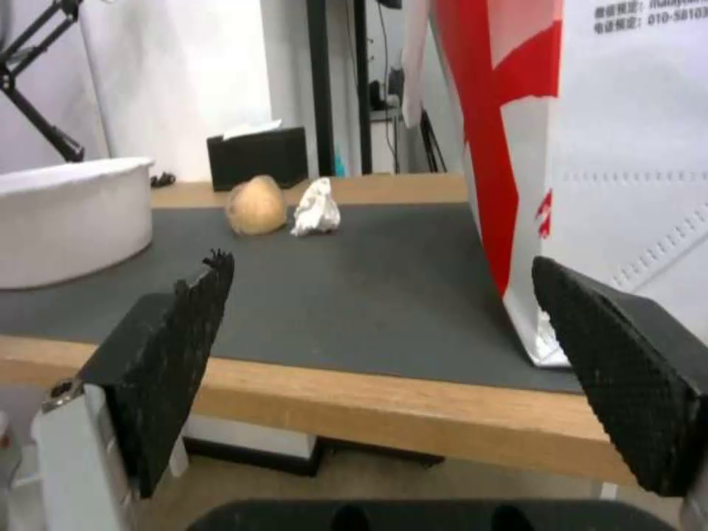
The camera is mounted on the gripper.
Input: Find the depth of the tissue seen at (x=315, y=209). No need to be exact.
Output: roughly 508 millimeters
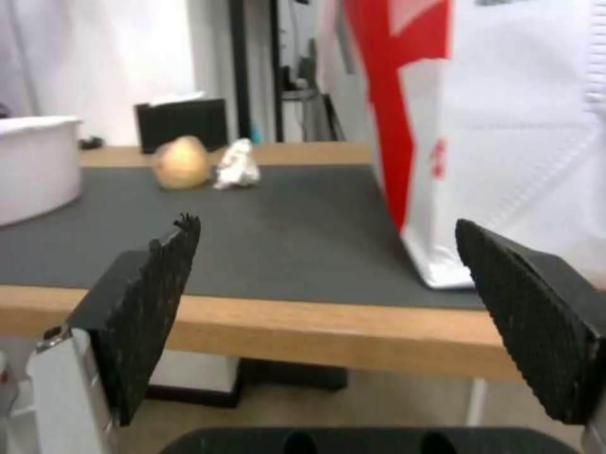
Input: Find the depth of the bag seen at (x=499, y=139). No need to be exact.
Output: roughly 211 millimeters
